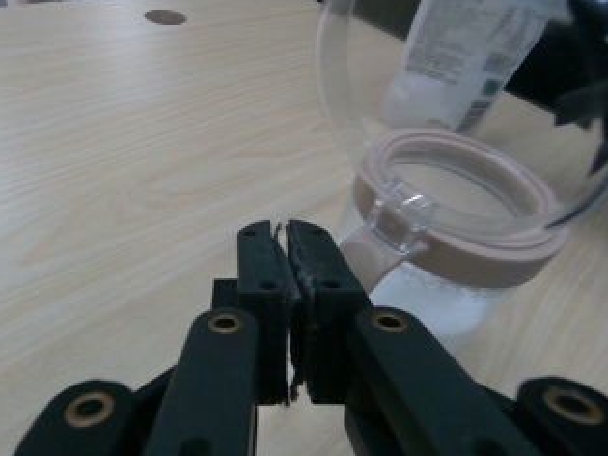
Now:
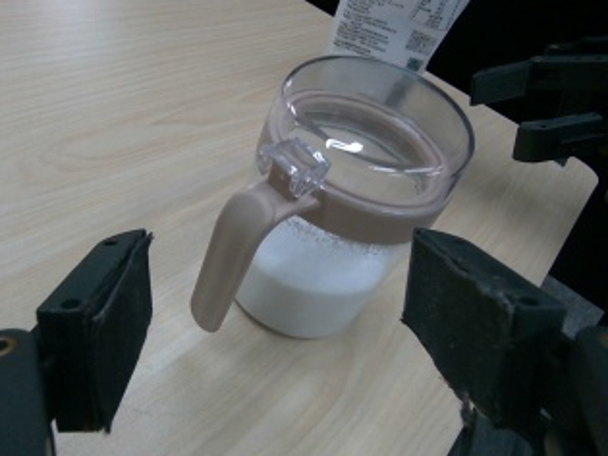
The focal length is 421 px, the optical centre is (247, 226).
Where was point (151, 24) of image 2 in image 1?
[218, 58]
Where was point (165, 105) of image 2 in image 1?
[239, 138]
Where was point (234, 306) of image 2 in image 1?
hidden
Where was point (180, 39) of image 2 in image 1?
[247, 71]
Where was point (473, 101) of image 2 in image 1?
[559, 121]
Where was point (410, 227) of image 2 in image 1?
[523, 270]
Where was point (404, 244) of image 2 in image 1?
[515, 286]
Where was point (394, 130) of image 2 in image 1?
[492, 165]
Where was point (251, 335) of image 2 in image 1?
hidden
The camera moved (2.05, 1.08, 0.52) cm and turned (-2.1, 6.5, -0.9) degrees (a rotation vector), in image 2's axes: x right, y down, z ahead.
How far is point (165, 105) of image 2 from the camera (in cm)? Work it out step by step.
Same point in image 1: (239, 138)
Lens distortion: small
With the camera's turn undone = (239, 138) rotated by (2.1, -6.5, 0.9) degrees = (192, 120)
Shift in x = 192 - 165 = 27 px
Pixels from centre = 192 - 247 = -55 px
Depth = (focal length * move right - pixels from centre * move ahead) / shift = (421 * 2.05 - (-55) * 0.52) / 27 = (863.05 - (-28.6)) / 27 = 891.65 / 27 = 33.0 cm
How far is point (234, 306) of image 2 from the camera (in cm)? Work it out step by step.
Same point in image 1: hidden, so can't triangulate
Depth by eye ~ 21.4 cm
